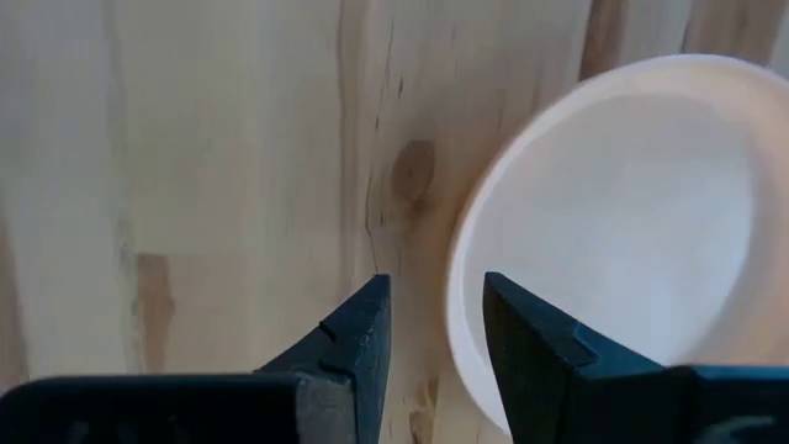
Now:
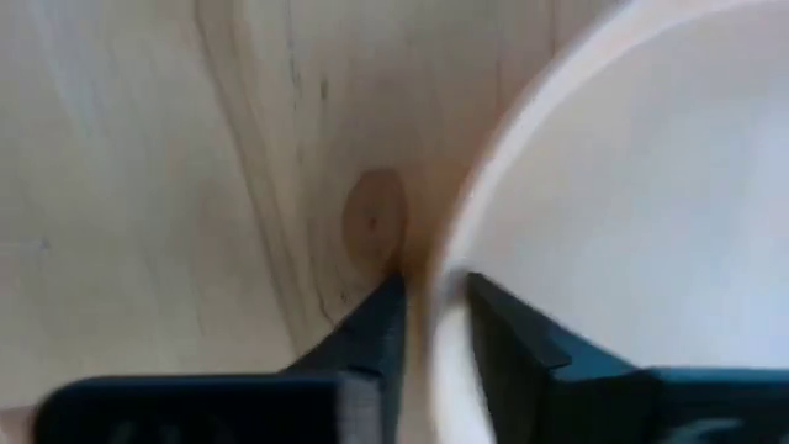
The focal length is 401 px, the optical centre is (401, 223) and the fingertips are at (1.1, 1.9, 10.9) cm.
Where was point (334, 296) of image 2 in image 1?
[376, 218]
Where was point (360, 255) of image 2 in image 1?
[398, 193]
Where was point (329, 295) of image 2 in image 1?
[373, 216]
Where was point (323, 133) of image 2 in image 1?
[394, 112]
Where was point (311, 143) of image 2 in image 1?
[385, 117]
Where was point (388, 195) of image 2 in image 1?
[424, 159]
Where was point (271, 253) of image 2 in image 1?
[344, 177]
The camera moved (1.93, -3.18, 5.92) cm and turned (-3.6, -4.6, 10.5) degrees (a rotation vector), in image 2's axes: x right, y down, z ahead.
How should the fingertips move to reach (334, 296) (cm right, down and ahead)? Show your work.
Same point in image 1: (376, 218)
Lens distortion: small
Without the rotation = (376, 218) rotated by (3.6, 4.6, -10.5) degrees = (405, 195)
Disparity in y = 195 - 296 = -101 px
Pixels from centre = 195 - 223 = -28 px
Depth = (focal length * move down - pixels from centre * move ahead) / disparity = (401 * (-3.18) - (-28) * 5.92) / (-101) = (-1275.18 - (-165.76)) / (-101) = -1109.42 / (-101) = 11.0 cm
Right of the camera = (x - centre x) * depth / focal length = (334 - 401) * 11.0 / 401 = -1.8 cm
Down from the camera = (y - centre y) * depth / focal length = (296 - 223) * 11.0 / 401 = 2.0 cm
From the fingertips = (right, down, depth) - fingertips = (-1.8, 2.0, 11.0) - (1.1, 1.9, 10.9) = (-2.9, 0.1, 0.1) cm
If I closed now, would that point be between the fingertips? maybe
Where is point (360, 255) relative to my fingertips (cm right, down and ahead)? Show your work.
Same point in image 1: (398, 193)
Lens distortion: small
Without the rotation = (398, 193) rotated by (3.6, 4.6, -10.5) degrees = (422, 166)
Disparity in y = 166 - 255 = -89 px
Pixels from centre = 166 - 223 = -57 px
Depth = (focal length * move down - pixels from centre * move ahead) / disparity = (401 * (-3.18) - (-57) * 5.92) / (-89) = (-1275.18 - (-337.44)) / (-89) = -937.74 / (-89) = 10.5 cm
Right of the camera = (x - centre x) * depth / focal length = (360 - 401) * 10.5 / 401 = -1.1 cm
Down from the camera = (y - centre y) * depth / focal length = (255 - 223) * 10.5 / 401 = 0.8 cm
From the fingertips = (right, down, depth) - fingertips = (-1.1, 0.8, 10.5) - (1.1, 1.9, 10.9) = (-2.2, -1.1, -0.4) cm
If I closed now, would that point be between the fingertips? maybe
